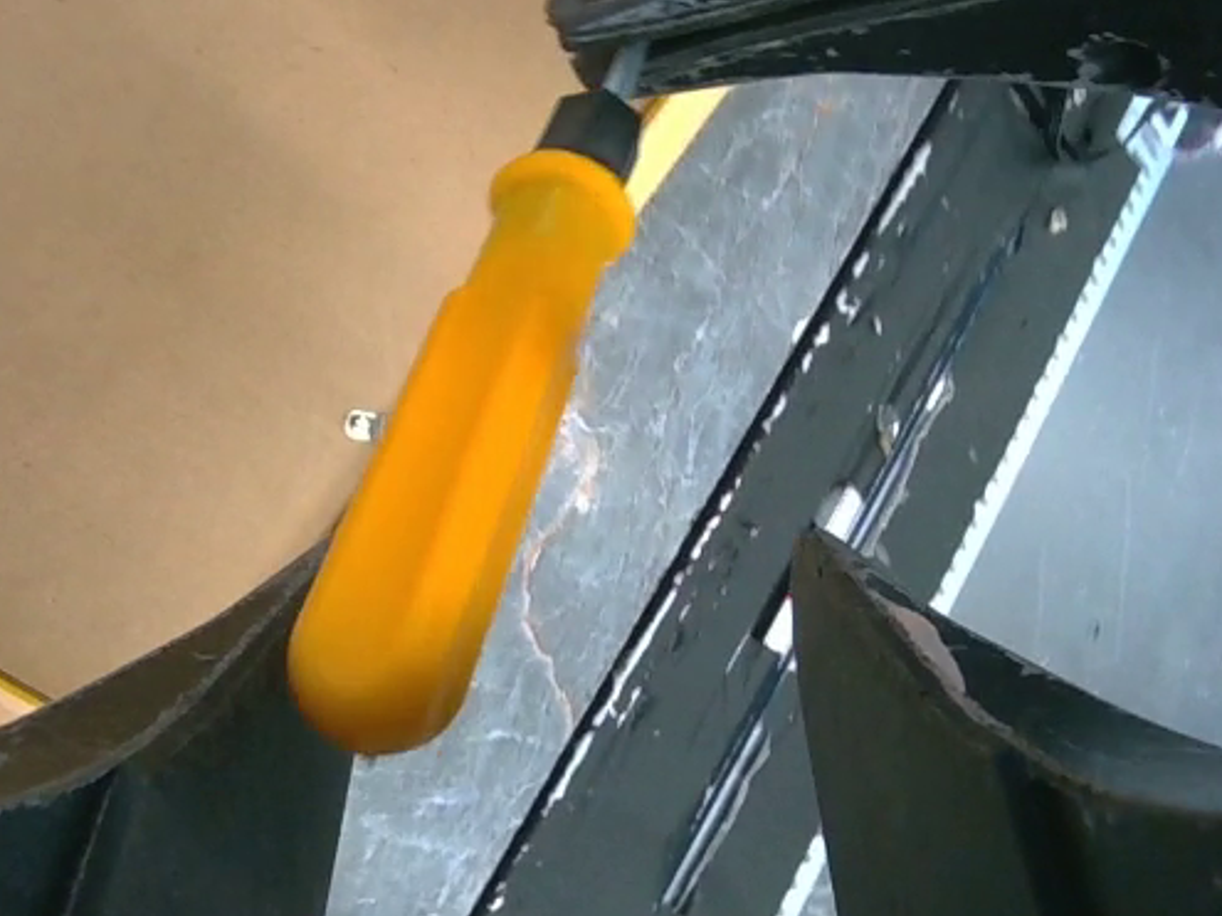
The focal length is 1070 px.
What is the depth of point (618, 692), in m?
0.365
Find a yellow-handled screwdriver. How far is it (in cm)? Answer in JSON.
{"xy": [396, 613], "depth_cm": 9.7}
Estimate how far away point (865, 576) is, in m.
0.119
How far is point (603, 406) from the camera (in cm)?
35.6
